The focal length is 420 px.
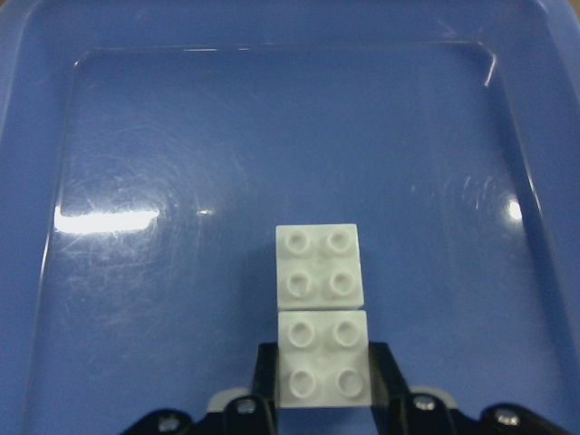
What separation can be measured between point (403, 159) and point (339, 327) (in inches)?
3.56

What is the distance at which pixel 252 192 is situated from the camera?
0.626 ft

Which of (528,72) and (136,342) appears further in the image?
(528,72)

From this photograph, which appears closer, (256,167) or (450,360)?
(450,360)

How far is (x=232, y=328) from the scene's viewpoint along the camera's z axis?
16.9 centimetres

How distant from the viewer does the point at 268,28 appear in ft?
0.706

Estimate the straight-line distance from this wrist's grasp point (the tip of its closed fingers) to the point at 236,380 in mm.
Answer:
34

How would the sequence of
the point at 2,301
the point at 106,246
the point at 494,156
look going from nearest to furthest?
the point at 2,301 → the point at 106,246 → the point at 494,156

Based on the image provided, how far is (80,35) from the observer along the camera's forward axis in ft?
0.680

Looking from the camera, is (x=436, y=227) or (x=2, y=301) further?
(x=436, y=227)

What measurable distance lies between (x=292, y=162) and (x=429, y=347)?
9.9cm

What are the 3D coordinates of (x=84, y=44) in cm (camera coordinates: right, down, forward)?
(-10.4, -8.7, 21.1)

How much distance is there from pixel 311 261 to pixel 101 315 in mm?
87

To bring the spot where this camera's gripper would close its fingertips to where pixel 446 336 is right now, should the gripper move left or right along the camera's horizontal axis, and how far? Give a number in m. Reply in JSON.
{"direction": "right", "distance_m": 0.051}

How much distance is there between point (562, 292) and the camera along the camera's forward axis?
0.177 m

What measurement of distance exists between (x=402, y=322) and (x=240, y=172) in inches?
3.79

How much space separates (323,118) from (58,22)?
13.3cm

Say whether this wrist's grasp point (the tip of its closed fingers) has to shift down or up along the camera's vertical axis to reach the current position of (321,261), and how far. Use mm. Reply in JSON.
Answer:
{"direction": "up", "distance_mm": 41}

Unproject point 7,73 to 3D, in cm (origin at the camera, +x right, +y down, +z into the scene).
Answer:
(-11.9, -6.0, 17.5)

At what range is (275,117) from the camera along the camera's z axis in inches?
8.09

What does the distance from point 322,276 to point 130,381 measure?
84 mm

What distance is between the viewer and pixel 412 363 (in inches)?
6.56

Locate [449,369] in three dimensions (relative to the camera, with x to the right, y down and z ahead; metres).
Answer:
(0.062, 0.060, 0.166)

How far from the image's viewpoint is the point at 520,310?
0.575 ft

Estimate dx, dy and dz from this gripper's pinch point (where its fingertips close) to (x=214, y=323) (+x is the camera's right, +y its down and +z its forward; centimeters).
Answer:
(-4.3, -1.5, 1.0)

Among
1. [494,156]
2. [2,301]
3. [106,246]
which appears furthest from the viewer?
[494,156]

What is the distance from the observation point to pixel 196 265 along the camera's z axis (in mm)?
178
